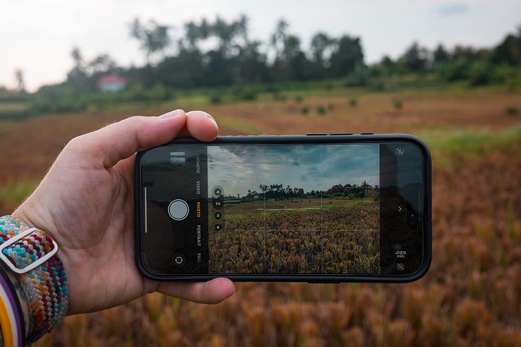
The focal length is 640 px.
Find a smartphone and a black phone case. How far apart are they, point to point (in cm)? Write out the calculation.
Smartphone: pixel (285, 209), depth ≈ 32.6 cm
Black phone case: pixel (302, 141), depth ≈ 32.7 cm
Gap in the image plane ≈ 3.6 cm
Depth gap = 32.7 − 32.6 = 0.1 cm
Straight-line distance = √(gap in the image plane² + depth gap²) = √(3.6² + 0.1²) = 3.6 cm
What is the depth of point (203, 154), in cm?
33.3
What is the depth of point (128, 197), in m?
0.355
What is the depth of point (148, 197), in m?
0.335
